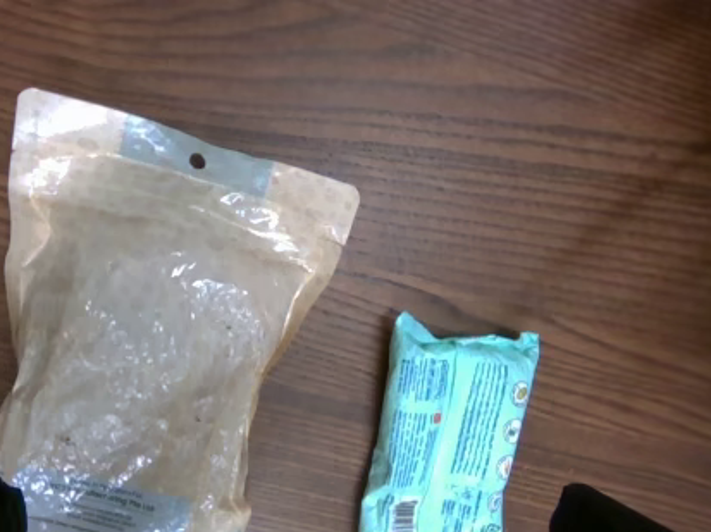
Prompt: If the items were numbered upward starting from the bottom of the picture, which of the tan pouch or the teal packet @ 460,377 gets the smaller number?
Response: the teal packet

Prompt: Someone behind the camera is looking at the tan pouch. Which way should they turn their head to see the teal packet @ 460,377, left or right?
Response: right

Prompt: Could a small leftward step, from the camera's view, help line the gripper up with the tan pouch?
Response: yes

